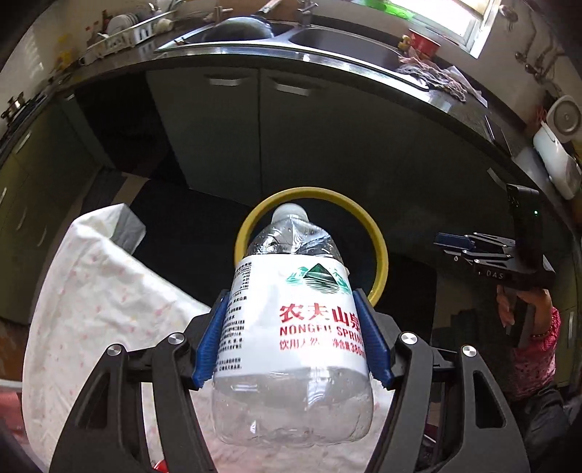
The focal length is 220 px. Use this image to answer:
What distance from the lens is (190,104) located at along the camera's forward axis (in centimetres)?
54.7

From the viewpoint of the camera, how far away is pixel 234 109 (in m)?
0.54

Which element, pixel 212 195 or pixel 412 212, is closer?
pixel 412 212

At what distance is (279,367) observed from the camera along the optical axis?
67 millimetres

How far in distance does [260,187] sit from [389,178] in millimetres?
488

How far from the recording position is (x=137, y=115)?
24.30 inches

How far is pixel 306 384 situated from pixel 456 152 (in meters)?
0.61

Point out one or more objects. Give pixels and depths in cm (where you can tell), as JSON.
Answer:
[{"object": "trash bin", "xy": [379, 261], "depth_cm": 33.1}, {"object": "empty clear water bottle", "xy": [291, 320]}]

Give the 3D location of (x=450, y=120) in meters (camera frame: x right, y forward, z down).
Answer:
(0.363, 0.349, -0.269)

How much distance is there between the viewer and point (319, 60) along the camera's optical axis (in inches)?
14.35

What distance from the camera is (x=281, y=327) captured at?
0.256 feet

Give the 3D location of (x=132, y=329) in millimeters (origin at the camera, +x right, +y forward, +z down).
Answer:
(-194, 213, 111)

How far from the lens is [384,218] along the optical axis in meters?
0.78

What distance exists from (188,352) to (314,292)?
0.180ft

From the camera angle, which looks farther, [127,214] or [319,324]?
[127,214]

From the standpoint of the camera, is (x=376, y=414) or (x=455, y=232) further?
(x=455, y=232)

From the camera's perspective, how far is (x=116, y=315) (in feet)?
0.71

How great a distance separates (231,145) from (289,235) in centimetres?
67.0
